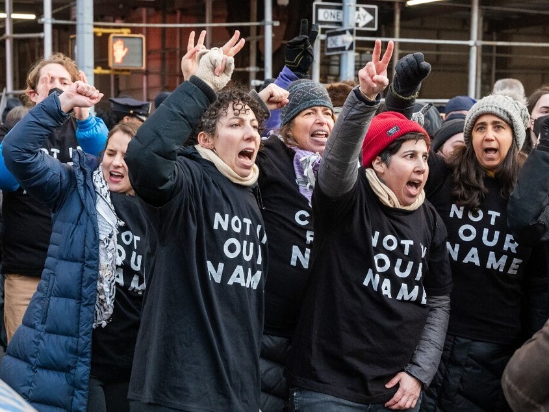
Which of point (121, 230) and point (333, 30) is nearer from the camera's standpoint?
point (121, 230)

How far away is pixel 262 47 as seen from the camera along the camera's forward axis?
11570 mm

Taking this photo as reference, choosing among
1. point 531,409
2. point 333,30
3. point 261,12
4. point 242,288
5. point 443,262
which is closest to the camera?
point 531,409

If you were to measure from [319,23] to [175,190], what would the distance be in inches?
251

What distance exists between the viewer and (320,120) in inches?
156

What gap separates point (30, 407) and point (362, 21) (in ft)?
24.0

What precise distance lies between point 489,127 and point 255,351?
1881mm

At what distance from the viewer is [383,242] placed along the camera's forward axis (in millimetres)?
3302

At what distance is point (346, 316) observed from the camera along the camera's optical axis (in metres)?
3.23

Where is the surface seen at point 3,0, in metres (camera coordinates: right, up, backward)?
(-4.31, 3.27, -12.50)

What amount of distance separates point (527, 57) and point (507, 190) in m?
10.4

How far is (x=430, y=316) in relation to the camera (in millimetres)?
3537

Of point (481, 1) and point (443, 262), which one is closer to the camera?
point (443, 262)

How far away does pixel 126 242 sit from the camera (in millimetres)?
3678

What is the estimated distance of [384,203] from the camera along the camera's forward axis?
3.35 meters

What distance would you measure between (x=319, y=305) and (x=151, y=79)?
10310 millimetres

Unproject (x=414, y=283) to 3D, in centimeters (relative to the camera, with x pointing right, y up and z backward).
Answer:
(60, -33, -337)

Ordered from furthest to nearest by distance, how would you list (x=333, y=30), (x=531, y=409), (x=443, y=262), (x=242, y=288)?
(x=333, y=30) > (x=443, y=262) > (x=242, y=288) > (x=531, y=409)

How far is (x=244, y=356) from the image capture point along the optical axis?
9.77ft

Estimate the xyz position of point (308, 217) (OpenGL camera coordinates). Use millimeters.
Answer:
(159, -53, -3700)

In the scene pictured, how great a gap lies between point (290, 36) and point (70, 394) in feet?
28.0

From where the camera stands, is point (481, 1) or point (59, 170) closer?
point (59, 170)

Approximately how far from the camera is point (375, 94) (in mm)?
3012
